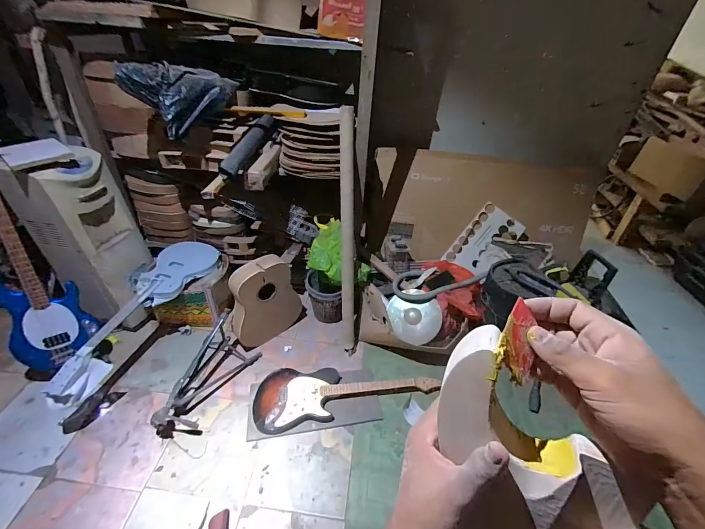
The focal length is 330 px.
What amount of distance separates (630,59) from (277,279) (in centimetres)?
206.2

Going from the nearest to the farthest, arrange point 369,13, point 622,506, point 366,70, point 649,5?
point 622,506 < point 369,13 < point 366,70 < point 649,5

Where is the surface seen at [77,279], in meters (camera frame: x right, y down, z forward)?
(-1.315, 0.072, 1.587)

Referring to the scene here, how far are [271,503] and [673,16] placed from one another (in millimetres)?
2711

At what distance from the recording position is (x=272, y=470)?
1.358 meters

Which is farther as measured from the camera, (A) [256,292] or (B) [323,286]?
(B) [323,286]

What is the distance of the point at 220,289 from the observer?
1833 mm

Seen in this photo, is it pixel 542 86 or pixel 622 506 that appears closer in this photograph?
pixel 622 506

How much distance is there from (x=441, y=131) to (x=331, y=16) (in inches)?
35.21

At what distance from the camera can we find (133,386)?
1585mm

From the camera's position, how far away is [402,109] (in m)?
1.864

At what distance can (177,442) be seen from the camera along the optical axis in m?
1.415

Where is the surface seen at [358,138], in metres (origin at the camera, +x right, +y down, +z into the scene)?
(0.028, -0.583, 1.538)

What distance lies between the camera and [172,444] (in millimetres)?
1407

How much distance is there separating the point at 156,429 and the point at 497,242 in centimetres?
195.2

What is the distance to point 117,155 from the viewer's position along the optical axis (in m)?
1.732

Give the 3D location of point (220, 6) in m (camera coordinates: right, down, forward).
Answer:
(-0.539, -1.051, 1.350)

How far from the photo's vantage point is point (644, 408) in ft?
0.678

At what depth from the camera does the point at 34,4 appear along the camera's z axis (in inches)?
51.75

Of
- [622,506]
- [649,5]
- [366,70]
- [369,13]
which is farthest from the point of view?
[649,5]

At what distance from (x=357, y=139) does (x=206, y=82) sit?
2.260 feet

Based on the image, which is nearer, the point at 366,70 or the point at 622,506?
the point at 622,506

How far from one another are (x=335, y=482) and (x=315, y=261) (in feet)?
3.326
